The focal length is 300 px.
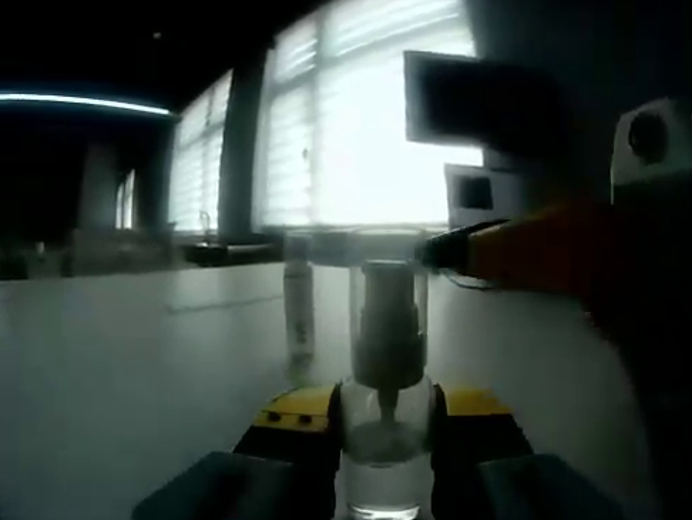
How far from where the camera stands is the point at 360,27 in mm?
1554

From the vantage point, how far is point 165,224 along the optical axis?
3.627 meters

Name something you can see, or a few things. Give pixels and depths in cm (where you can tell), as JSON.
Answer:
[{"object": "monitor", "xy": [470, 100], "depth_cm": 86.0}, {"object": "clear cover", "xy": [388, 299]}, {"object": "small clear pump bottle", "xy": [382, 473]}, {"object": "white table", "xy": [93, 382]}]

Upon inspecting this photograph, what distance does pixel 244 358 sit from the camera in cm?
28.2

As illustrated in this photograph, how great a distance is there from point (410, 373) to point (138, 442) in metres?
0.166

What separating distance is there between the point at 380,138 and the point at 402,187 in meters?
0.306

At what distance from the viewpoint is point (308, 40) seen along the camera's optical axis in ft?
6.213

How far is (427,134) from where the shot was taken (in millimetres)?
897

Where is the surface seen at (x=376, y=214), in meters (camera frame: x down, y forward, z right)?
(-0.241, 1.595, 0.161)

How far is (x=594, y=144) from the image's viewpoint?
712 mm

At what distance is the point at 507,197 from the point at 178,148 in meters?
3.871

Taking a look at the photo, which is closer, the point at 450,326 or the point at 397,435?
the point at 397,435

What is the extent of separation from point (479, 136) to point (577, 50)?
0.611 metres

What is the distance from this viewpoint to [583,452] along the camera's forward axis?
0.330ft

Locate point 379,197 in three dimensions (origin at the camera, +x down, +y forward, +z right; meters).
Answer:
(-0.330, 1.575, 0.174)

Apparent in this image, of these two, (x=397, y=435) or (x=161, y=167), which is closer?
(x=397, y=435)

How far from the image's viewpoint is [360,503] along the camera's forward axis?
0.308 ft

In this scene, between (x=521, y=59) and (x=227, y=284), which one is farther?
(x=521, y=59)
